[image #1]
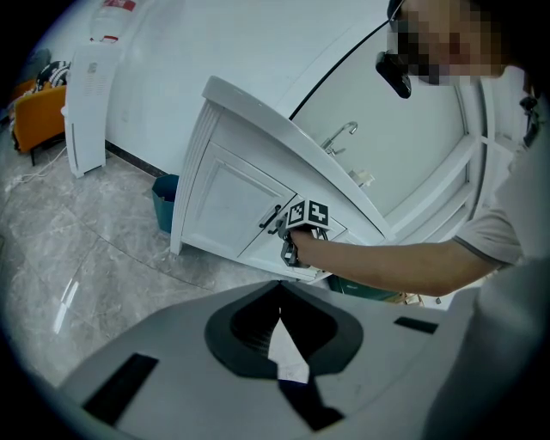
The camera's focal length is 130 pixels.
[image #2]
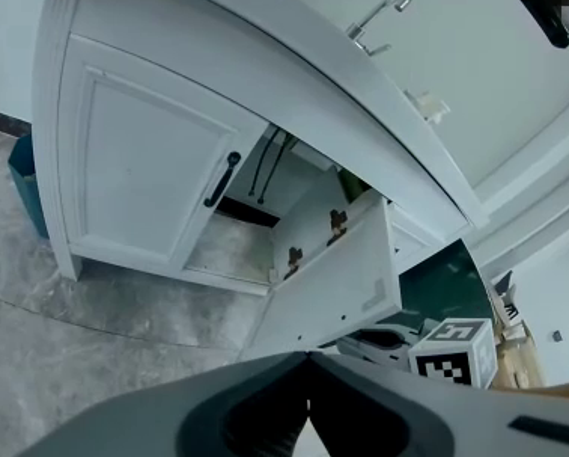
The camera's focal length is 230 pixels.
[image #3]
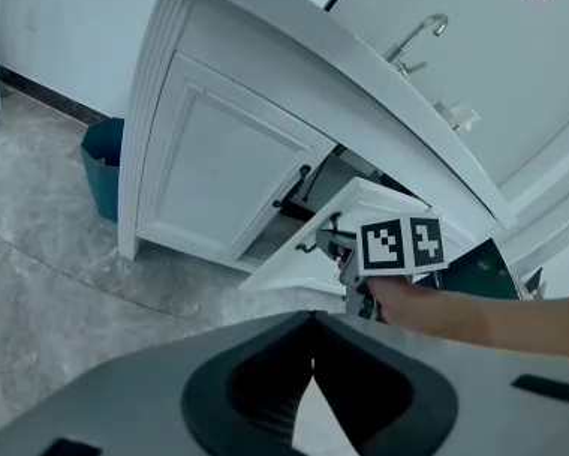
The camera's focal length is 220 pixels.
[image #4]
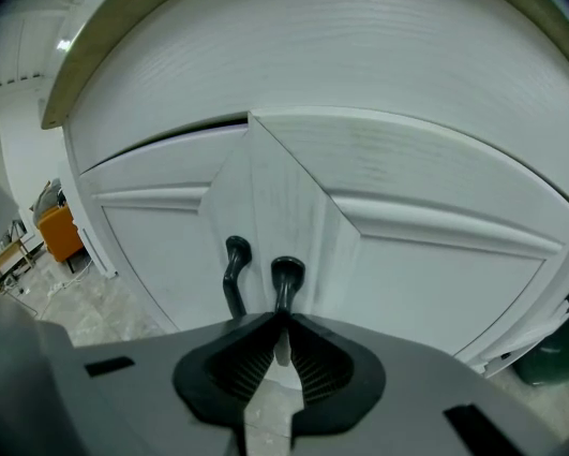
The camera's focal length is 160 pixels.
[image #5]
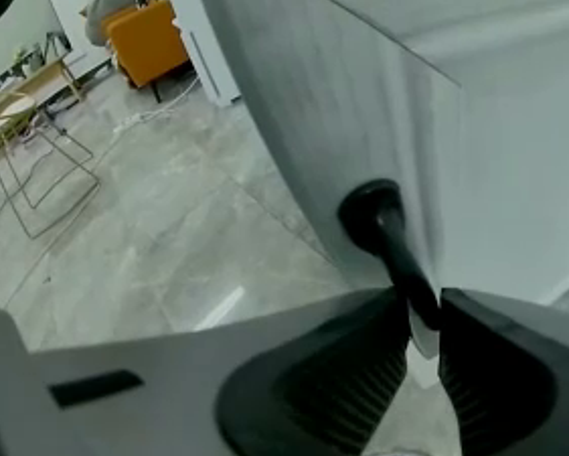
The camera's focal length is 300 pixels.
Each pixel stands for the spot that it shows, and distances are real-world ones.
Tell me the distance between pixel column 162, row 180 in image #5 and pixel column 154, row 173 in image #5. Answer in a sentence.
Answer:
In the real scene, pixel column 162, row 180 in image #5 and pixel column 154, row 173 in image #5 are separated by 10.3 centimetres, point to point.
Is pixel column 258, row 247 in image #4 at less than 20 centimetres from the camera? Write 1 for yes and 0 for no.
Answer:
1
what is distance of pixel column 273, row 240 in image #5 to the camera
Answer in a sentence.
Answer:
The image puts pixel column 273, row 240 in image #5 at a depth of 89.8 centimetres.
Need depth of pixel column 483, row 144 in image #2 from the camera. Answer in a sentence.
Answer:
From the look of it, pixel column 483, row 144 in image #2 is 102.0 centimetres from the camera.
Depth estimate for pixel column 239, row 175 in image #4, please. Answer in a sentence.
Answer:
The depth of pixel column 239, row 175 in image #4 is 8.2 centimetres.
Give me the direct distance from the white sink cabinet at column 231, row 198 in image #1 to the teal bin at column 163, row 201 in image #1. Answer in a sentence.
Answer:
Measured point to point, the white sink cabinet at column 231, row 198 in image #1 and the teal bin at column 163, row 201 in image #1 are 37.2 centimetres apart.
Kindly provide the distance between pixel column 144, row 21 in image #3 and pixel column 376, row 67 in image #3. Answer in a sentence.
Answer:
Measured in 3D, the distance from pixel column 144, row 21 in image #3 to pixel column 376, row 67 in image #3 is 83.2 centimetres.
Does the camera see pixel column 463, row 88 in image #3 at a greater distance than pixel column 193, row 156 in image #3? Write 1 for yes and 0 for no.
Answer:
1
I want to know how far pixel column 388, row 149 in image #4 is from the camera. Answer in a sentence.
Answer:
The image puts pixel column 388, row 149 in image #4 at a depth of 5.7 centimetres.
